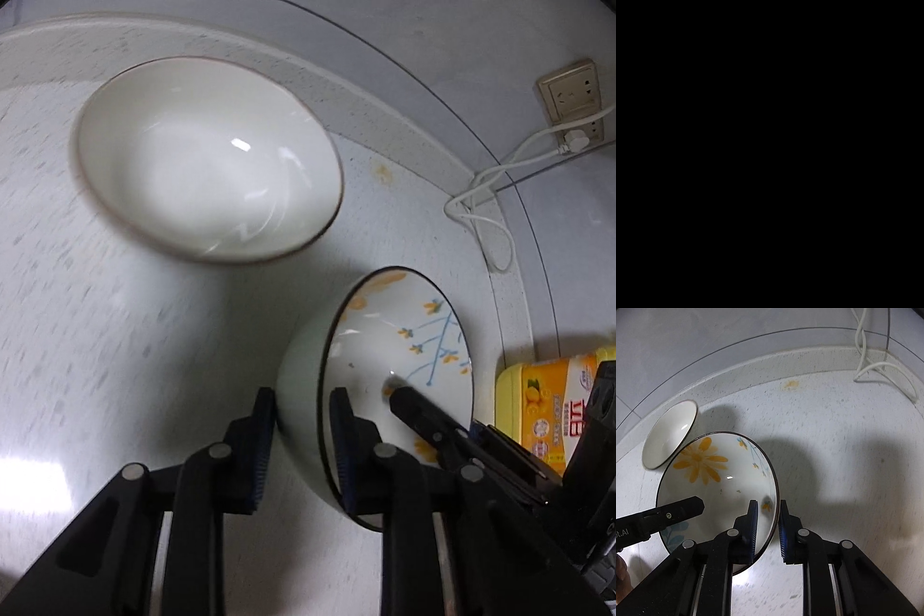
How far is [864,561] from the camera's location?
4.8 centimetres

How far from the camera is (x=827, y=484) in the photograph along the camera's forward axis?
15.2 centimetres

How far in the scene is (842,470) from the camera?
0.505ft

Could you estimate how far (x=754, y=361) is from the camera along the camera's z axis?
188mm

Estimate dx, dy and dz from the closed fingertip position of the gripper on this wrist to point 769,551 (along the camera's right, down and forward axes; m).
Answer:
(0.004, 0.054, 0.006)

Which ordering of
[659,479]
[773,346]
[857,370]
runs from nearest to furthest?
[773,346], [857,370], [659,479]

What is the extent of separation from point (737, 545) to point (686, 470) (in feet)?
0.330

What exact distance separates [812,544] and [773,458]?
126mm

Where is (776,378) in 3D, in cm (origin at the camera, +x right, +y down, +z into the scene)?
(1.2, -14.0, 21.4)

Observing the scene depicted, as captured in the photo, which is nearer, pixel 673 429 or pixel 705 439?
pixel 705 439

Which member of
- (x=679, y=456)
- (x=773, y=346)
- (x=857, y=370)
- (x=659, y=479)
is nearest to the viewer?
(x=679, y=456)

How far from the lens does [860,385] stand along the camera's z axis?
0.205 m

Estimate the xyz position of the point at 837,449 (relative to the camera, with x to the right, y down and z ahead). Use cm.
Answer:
(8.4, -1.6, 16.6)

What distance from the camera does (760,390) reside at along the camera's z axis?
0.239 metres

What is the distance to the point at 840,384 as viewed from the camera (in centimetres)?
21.3

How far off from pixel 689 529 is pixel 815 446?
171mm

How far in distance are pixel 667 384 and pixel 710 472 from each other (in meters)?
0.197

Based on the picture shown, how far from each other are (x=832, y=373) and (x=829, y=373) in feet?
0.044

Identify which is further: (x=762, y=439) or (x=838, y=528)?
(x=762, y=439)

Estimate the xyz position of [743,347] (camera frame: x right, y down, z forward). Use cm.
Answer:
(-3.7, -17.0, 16.4)

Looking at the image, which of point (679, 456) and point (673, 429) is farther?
point (673, 429)

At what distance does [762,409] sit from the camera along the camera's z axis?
0.736 ft

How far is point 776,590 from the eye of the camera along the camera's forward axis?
11.0 cm

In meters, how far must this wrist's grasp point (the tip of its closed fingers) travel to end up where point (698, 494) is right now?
0.075

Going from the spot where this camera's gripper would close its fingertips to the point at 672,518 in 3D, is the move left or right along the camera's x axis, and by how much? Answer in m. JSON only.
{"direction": "left", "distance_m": 0.084}

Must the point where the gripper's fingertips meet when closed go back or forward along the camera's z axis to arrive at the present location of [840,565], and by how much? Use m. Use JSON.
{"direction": "back", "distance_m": 0.070}

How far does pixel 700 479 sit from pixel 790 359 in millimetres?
216
